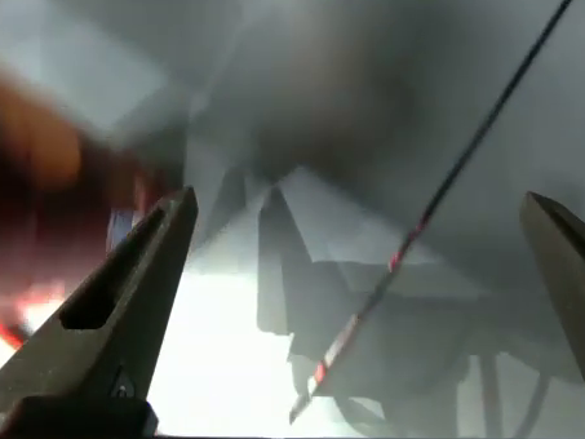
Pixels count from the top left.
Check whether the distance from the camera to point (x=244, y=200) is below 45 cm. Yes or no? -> Yes.
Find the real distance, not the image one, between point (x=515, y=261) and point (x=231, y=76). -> 15.5 cm.
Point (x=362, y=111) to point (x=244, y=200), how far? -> 6.8 cm.
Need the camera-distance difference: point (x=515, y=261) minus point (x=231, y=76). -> -3.4 cm.
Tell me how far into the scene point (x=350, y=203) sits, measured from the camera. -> 18.7 cm.
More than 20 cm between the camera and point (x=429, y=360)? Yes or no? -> No.
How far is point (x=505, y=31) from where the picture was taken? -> 19.4 cm.
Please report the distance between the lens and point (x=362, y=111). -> 19.5 cm.
